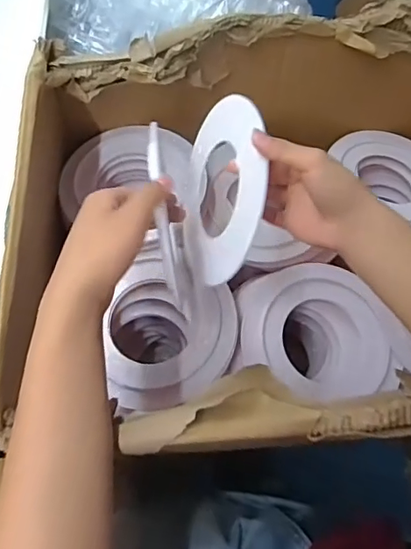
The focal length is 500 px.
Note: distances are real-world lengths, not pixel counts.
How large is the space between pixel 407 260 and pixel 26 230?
335mm

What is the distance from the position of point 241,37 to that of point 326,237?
1.070 ft

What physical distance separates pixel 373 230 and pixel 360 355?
0.265 meters

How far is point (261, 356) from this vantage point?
611 mm

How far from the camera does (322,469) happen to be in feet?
3.570

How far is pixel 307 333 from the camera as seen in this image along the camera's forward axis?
0.784 m

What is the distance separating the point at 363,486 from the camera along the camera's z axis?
110.4cm

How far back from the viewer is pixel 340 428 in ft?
1.281

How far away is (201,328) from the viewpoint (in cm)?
60.8

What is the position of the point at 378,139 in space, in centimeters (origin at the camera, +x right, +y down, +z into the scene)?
(27.4, -21.6, 74.2)

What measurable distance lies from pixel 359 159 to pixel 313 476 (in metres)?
0.673

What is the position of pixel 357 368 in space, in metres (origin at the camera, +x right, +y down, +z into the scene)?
(0.191, 0.108, 0.636)

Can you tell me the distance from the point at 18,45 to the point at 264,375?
0.516 meters

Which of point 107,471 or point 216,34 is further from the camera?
point 216,34

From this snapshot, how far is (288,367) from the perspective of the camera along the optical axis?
1.998 ft

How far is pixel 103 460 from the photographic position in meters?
0.358

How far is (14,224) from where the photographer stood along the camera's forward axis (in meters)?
0.436

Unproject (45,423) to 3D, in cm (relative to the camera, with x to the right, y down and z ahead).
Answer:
(-10.2, 9.0, 35.0)

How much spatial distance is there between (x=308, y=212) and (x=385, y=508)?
87.5 cm
